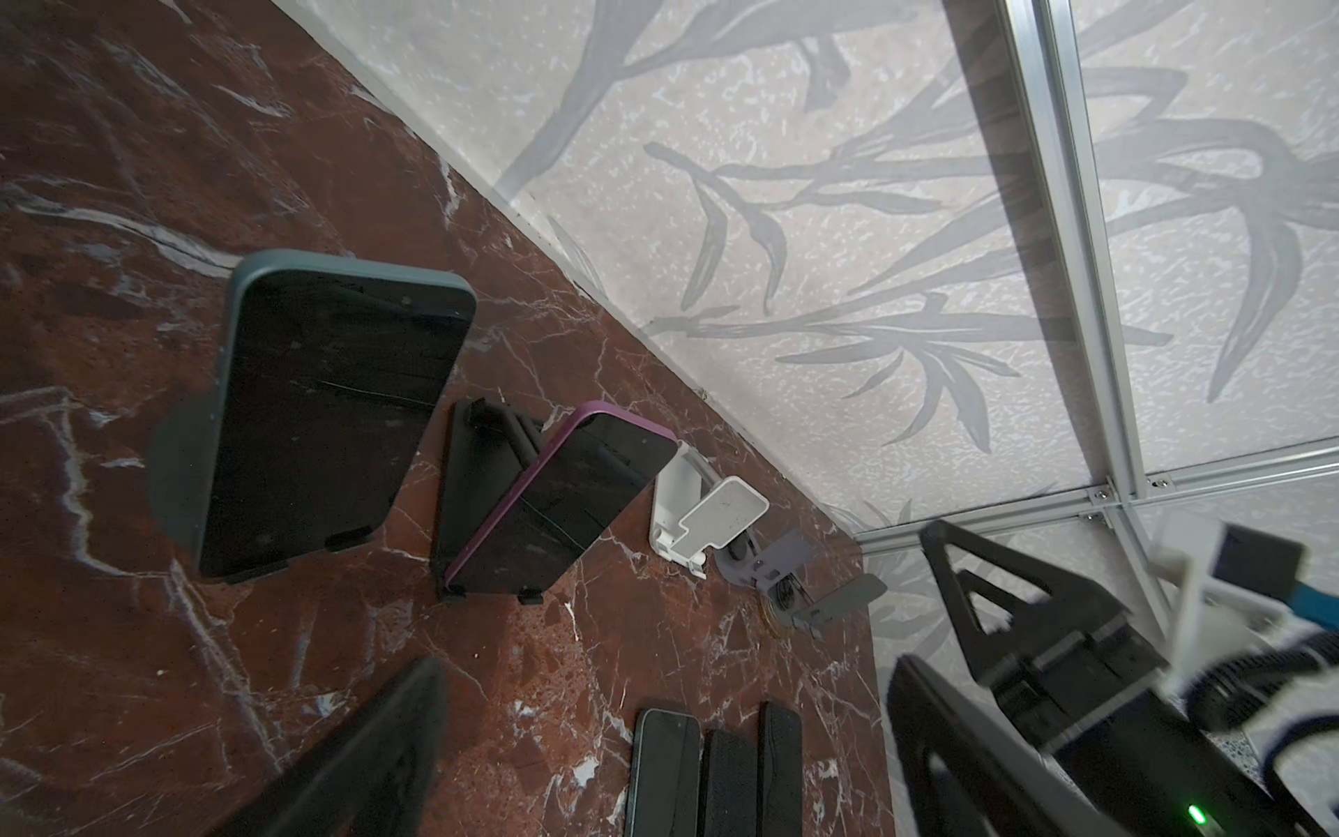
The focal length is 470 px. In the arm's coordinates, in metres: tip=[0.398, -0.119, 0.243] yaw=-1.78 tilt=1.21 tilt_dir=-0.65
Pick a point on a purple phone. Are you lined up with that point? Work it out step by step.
Purple phone: at (607, 451)
Going straight down, the gripper lands at: (296, 713)
Error right in the image: about 0.065 m
Error up in the image: about 0.108 m
Image right, in the arm's axes = (cos(yaw), sin(yaw)) = (cos(-1.78), sin(-1.78)) = (-0.208, -0.978)
Image up, in the arm's axes = (-sin(yaw), cos(yaw)) = (0.978, -0.208)
Move = error right * image right + error up * image up = 0.065 * (-0.208, -0.978) + 0.108 * (0.978, -0.208) = (0.092, -0.086) m
Goal = tip + move = (0.398, -0.119) + (0.092, -0.086) = (0.490, -0.205) m
Length of the move = sqrt(0.092^2 + (-0.086)^2) = 0.126 m
Lined up (within 0.02 m)? 0.126 >= 0.02, so no
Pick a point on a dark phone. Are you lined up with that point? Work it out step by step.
Dark phone: at (667, 745)
Going straight down, the gripper lands at: (296, 713)
Error right in the image: about 0.256 m
Error up in the image: about -0.019 m
Image right, in the arm's axes = (cos(yaw), sin(yaw)) = (cos(-1.78), sin(-1.78)) = (-0.208, -0.978)
Image up, in the arm's axes = (-sin(yaw), cos(yaw)) = (0.978, -0.208)
Move = error right * image right + error up * image up = 0.256 * (-0.208, -0.978) + (-0.019) * (0.978, -0.208) = (-0.072, -0.246) m
Goal = tip + move = (0.398, -0.119) + (-0.072, -0.246) = (0.326, -0.365) m
Length of the move = sqrt((-0.072)^2 + (-0.246)^2) = 0.256 m
Lined up (within 0.02 m)? 0.256 >= 0.02, so no
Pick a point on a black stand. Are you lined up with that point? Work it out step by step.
Black stand: at (495, 446)
Going straight down, the gripper lands at: (296, 713)
Error right in the image: about 0.068 m
Error up in the image: about 0.157 m
Image right, in the arm's axes = (cos(yaw), sin(yaw)) = (cos(-1.78), sin(-1.78)) = (-0.208, -0.978)
Image up, in the arm's axes = (-sin(yaw), cos(yaw)) = (0.978, -0.208)
Move = error right * image right + error up * image up = 0.068 * (-0.208, -0.978) + 0.157 * (0.978, -0.208) = (0.139, -0.099) m
Goal = tip + move = (0.398, -0.119) + (0.139, -0.099) = (0.537, -0.218) m
Length of the move = sqrt(0.139^2 + (-0.099)^2) = 0.171 m
Lined up (within 0.02 m)? 0.171 >= 0.02, so no
